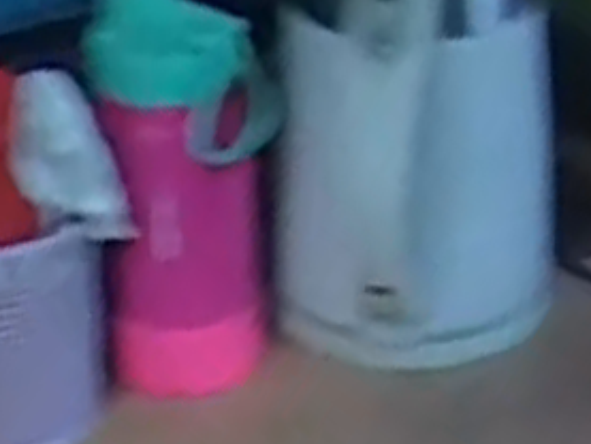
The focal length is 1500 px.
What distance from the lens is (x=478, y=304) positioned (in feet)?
2.433

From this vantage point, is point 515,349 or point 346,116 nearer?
point 346,116

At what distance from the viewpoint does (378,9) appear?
2.140ft

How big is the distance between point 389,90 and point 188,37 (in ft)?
0.300

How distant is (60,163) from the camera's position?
0.632 m

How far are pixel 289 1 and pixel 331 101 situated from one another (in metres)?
0.091

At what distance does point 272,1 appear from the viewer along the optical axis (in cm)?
75.6

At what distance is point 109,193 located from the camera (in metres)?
0.661

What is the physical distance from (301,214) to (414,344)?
0.090 meters

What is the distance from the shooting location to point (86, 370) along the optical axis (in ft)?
2.367

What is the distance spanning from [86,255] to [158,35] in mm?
108

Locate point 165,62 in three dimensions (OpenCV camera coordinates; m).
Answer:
(-0.058, -0.071, 0.680)

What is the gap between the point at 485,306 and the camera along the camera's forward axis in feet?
2.436

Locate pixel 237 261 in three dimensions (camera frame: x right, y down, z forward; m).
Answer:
(-0.028, 0.019, 0.724)

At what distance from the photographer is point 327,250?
2.434ft

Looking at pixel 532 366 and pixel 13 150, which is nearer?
pixel 13 150

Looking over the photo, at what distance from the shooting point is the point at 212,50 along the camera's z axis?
662mm

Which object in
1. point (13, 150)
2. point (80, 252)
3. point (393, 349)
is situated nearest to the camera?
point (13, 150)

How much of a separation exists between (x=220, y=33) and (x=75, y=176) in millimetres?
94

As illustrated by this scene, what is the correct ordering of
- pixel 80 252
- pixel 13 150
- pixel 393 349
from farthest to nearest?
pixel 393 349
pixel 80 252
pixel 13 150

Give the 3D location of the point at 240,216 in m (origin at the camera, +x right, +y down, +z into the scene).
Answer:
(-0.026, -0.002, 0.713)

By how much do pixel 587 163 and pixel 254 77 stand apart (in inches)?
15.92
